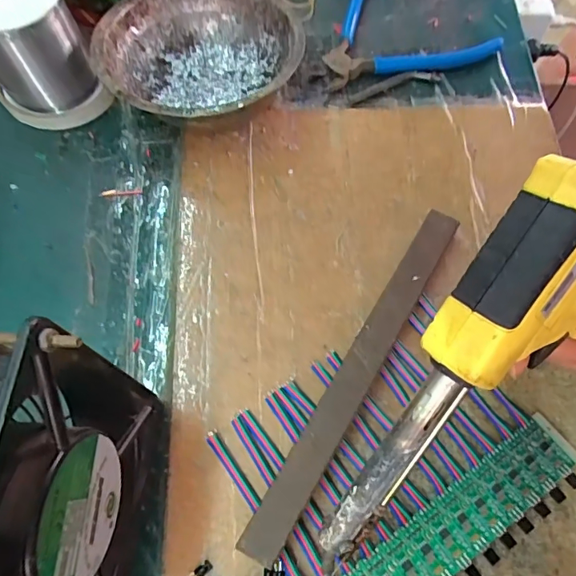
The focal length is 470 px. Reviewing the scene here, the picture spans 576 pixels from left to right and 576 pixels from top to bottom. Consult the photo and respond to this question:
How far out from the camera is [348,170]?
1.057 feet

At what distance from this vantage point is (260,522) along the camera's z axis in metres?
0.21

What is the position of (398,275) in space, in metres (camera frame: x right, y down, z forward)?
(0.065, -0.006, 0.266)

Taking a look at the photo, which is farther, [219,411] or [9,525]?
[219,411]

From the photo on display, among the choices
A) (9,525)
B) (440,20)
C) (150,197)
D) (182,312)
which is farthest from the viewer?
(440,20)

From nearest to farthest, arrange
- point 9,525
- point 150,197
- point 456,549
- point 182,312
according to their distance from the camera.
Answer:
point 9,525 < point 456,549 < point 182,312 < point 150,197

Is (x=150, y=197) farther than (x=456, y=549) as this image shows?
Yes

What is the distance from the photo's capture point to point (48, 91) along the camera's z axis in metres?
0.35

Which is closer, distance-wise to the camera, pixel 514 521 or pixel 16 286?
pixel 514 521

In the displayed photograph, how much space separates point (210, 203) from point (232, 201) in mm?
14

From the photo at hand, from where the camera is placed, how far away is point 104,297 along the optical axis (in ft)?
0.96

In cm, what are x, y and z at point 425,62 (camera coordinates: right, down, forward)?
(10.5, -16.5, 35.7)

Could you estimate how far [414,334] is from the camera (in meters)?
0.27

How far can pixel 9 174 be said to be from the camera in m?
0.34

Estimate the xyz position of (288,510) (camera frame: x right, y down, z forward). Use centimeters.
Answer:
(0.1, 10.7, 21.4)

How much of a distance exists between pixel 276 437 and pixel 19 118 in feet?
0.91

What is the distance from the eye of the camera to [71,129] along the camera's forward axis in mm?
350

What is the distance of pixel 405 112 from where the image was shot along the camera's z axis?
0.34m

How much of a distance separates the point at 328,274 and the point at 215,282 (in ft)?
0.22

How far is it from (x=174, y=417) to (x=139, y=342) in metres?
0.05

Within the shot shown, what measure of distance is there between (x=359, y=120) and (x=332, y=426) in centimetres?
22.1

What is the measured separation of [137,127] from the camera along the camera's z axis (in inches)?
13.64

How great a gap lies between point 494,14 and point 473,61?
0.06m
